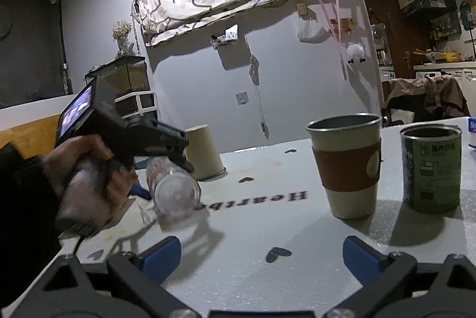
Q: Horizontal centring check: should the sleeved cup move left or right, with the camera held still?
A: Left
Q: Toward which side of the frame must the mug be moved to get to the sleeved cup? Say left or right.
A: Right
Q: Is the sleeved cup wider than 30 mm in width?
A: Yep
